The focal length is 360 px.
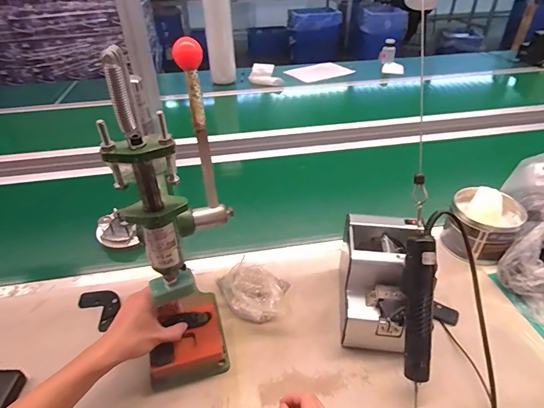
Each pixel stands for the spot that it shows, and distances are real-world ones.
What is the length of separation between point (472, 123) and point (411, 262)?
3.245 feet

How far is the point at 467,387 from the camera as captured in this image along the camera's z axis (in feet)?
1.736

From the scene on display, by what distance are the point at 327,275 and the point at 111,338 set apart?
390mm

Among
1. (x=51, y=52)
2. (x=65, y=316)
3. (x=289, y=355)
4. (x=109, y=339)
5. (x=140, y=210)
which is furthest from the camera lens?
(x=51, y=52)

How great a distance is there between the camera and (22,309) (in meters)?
0.635

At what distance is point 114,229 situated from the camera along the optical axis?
76.9 centimetres

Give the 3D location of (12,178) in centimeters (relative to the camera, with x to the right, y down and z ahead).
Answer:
(-74.6, -7.4, 103.1)

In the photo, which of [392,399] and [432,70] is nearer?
[392,399]

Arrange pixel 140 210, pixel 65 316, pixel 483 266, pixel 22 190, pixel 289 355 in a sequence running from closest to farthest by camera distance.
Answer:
pixel 140 210, pixel 289 355, pixel 65 316, pixel 483 266, pixel 22 190

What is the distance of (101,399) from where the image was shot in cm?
51.7

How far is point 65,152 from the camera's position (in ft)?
3.792

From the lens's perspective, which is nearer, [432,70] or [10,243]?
[10,243]

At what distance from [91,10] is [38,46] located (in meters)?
0.367

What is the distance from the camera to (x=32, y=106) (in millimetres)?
1476

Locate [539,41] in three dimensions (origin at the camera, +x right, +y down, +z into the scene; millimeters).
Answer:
(1257, -764, 1686)

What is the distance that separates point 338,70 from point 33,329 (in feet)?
5.530

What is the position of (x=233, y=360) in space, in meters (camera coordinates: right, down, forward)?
(-0.060, 0.247, 0.563)

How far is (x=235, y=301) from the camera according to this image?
0.613 metres

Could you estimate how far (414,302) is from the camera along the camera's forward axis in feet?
1.638

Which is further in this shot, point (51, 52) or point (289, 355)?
point (51, 52)

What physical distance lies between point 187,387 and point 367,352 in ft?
0.933

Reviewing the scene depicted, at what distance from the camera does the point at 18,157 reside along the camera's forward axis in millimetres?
1131

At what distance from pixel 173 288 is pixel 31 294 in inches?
14.31
